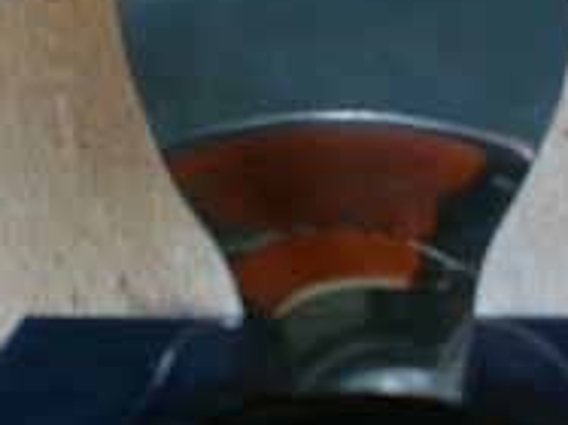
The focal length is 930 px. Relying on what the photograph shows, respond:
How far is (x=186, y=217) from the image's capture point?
24.8cm

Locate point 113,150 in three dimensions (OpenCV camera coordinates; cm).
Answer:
(-4.5, -1.6, 24.3)

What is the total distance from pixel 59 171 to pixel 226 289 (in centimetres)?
5.5

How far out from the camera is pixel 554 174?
260 millimetres

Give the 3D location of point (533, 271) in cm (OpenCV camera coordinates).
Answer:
(7.0, 1.7, 26.2)

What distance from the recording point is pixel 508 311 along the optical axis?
0.263m

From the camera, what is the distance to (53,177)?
9.53 inches

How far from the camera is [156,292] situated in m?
0.249

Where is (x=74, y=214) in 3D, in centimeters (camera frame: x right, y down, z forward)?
(-5.5, 0.0, 24.4)

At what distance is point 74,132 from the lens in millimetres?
242

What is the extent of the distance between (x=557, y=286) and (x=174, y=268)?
108 mm

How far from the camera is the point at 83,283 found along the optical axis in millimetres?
246

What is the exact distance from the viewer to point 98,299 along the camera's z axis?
9.73 inches

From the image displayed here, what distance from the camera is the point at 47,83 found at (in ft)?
0.785
